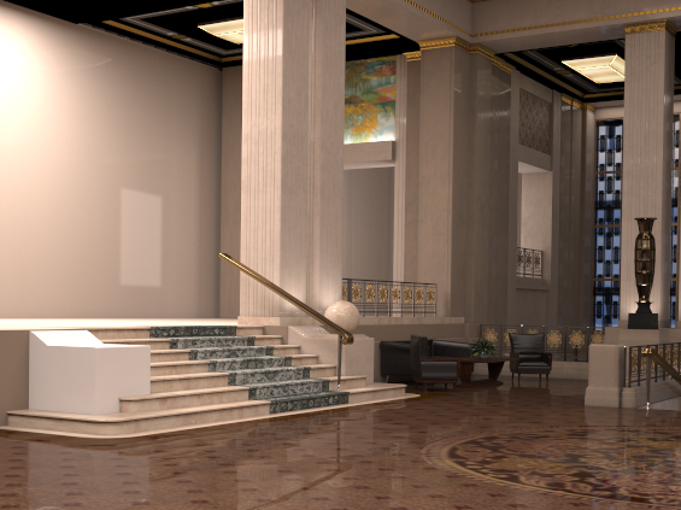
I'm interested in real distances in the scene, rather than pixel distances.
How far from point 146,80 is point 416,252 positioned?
20.9 feet

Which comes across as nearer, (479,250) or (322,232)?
(322,232)

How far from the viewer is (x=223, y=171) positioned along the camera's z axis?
2295 cm

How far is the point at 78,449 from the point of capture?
8.94 meters

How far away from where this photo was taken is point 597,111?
88.8 ft

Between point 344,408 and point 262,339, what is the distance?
6.86ft

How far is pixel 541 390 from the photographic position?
16.5 m

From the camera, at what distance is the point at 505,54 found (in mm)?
22110

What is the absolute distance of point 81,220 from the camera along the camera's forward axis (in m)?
19.6

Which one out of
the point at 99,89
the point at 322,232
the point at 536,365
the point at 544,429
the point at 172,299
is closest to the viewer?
the point at 544,429

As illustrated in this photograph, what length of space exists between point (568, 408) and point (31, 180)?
10279 millimetres

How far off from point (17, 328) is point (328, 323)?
4234 millimetres

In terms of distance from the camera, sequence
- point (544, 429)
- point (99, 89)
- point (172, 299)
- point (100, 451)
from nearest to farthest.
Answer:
point (100, 451) < point (544, 429) < point (99, 89) < point (172, 299)

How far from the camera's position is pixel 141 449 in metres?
9.01

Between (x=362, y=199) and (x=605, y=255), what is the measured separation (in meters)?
6.51

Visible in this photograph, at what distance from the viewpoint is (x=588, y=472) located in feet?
26.9

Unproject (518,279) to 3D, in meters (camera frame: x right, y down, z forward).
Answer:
(3.94, 0.54, 23.54)

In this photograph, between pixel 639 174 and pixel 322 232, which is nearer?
pixel 322 232

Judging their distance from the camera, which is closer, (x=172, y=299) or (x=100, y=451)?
(x=100, y=451)

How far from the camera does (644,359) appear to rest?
1443 centimetres

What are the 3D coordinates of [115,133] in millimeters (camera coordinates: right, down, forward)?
(-4317, -2321, 20452)

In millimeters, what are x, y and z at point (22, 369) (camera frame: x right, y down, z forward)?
(-3254, 1170, 10746)

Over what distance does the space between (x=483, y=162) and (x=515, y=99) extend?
8.38 feet
